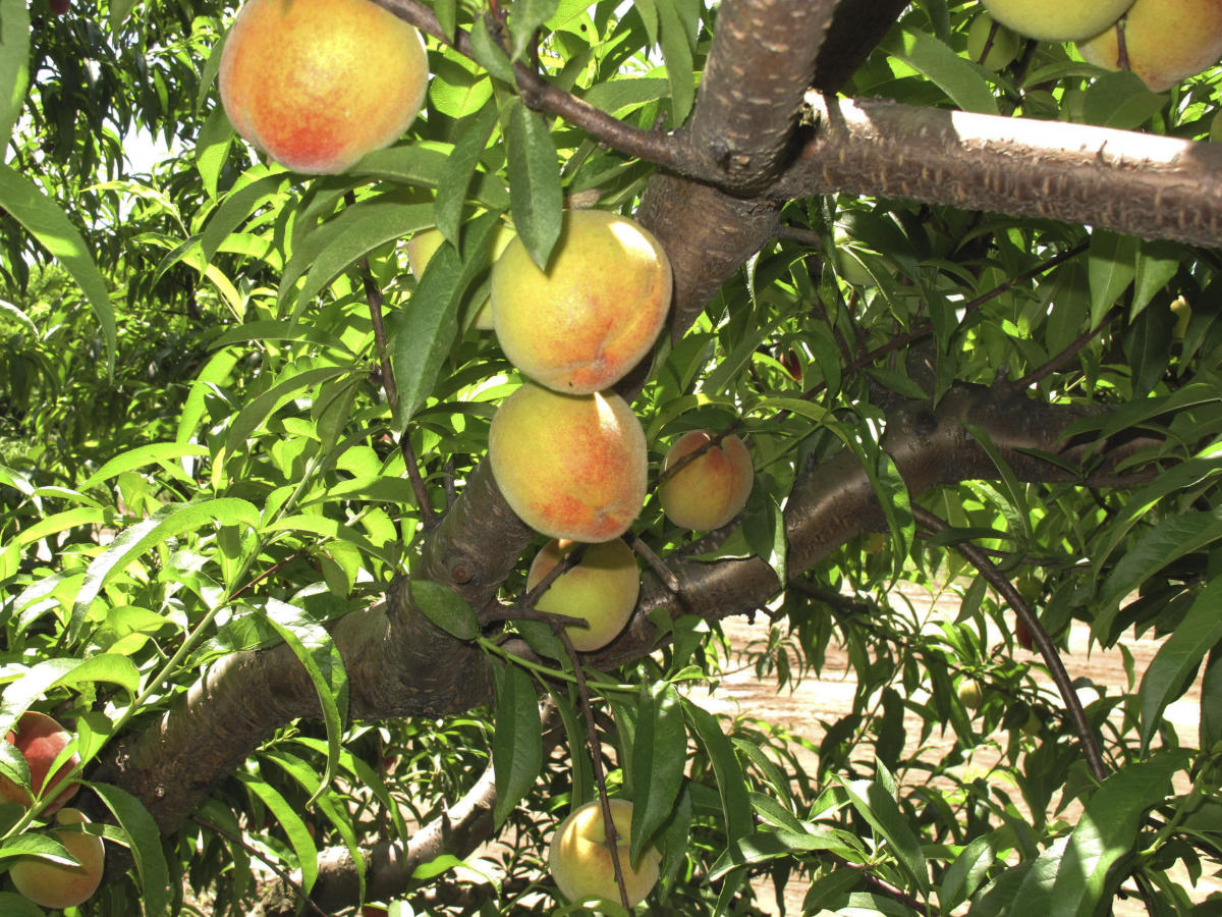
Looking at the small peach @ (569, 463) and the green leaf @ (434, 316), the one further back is the small peach.
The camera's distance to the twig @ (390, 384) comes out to 62.7 cm.
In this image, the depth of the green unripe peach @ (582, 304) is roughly 47.2 cm.
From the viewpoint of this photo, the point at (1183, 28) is 52.4 cm away.
